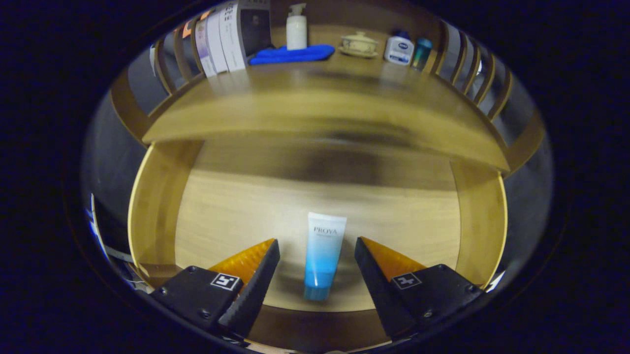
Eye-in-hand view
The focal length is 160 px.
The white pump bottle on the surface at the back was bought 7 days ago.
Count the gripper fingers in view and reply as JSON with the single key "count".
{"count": 2}

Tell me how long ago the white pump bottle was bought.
It was bought 7 days ago.

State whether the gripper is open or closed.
The gripper is open.

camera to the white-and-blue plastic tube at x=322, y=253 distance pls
about 0.149 m

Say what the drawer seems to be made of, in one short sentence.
It seems to be made of light-coloured wood.

